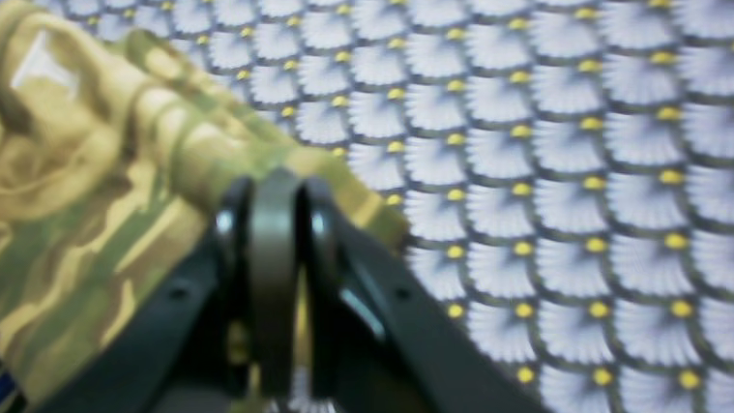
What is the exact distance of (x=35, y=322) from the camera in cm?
21.7

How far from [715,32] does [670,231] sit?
84 mm

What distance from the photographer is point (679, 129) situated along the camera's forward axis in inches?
9.27

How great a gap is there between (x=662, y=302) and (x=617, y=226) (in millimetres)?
34

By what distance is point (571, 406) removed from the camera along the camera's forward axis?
0.717ft

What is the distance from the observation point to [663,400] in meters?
0.213

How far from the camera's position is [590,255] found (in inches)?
9.12

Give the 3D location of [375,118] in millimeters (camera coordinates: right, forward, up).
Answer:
(3, 265, 42)

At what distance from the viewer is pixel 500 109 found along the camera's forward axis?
0.252m

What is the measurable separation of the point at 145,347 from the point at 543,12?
0.802ft

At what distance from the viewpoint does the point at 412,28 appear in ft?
0.890

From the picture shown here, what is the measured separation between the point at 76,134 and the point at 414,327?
215 mm

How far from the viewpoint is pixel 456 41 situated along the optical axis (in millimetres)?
265

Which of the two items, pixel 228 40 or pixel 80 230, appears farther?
pixel 228 40

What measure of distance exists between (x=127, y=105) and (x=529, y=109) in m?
0.177

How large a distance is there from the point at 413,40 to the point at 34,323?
0.222m

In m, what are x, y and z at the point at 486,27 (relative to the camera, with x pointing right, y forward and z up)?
(0.054, 0.263, 0.082)

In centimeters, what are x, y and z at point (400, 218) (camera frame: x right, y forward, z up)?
(1.4, 24.3, -0.6)

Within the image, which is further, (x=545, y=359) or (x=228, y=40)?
(x=228, y=40)

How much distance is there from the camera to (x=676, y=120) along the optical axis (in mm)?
236
